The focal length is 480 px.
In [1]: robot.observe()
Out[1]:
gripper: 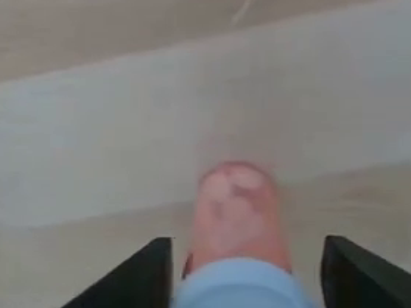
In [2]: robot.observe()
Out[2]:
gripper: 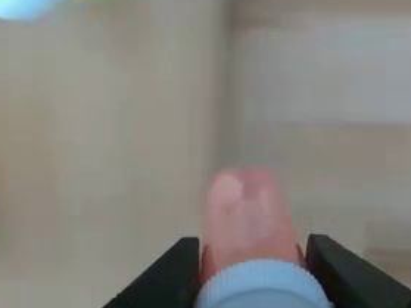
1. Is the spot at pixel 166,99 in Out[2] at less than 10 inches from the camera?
Yes
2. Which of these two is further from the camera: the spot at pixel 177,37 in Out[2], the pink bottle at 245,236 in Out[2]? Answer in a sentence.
Between the spot at pixel 177,37 in Out[2] and the pink bottle at 245,236 in Out[2], the more distant from the lens is the spot at pixel 177,37 in Out[2].
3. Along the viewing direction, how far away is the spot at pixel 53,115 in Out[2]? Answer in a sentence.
From where the picture was taken, the spot at pixel 53,115 in Out[2] is about 7.0 inches away.
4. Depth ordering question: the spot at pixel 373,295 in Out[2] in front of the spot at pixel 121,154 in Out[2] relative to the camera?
Yes
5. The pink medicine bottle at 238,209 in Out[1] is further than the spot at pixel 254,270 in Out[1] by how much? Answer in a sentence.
From the camera, the pink medicine bottle at 238,209 in Out[1] is more distant than the spot at pixel 254,270 in Out[1] by 1.2 inches.
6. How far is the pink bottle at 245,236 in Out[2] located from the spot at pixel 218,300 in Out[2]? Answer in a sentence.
From the pink bottle at 245,236 in Out[2] to the spot at pixel 218,300 in Out[2] it is 0.8 inches.
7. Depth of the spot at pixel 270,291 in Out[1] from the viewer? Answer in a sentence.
Along the camera's viewing axis, the spot at pixel 270,291 in Out[1] is 3.0 inches out.
